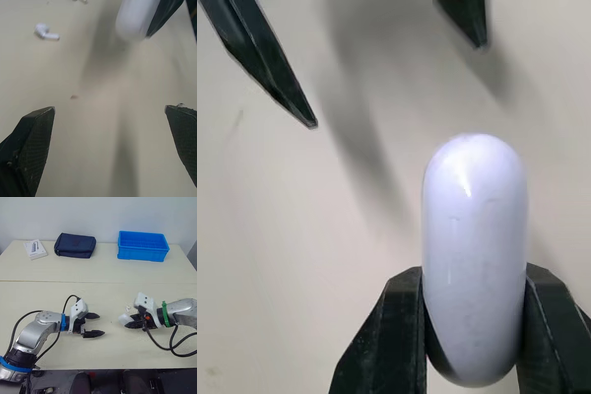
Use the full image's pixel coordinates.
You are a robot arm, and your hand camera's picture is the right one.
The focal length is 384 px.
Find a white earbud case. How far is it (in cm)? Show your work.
Pixel: (473, 247)
Edges: (467, 386), (478, 134)
Apparent size = √((478 − 467)² + (386 − 134)²) = 252 px
Actual size ≈ 4.9 cm
Distance = focal length × actual size / apparent size = 384 × 4.9 / 252 = 7.5 cm
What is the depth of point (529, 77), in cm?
19.2
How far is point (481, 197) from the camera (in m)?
0.068
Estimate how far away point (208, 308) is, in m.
0.178
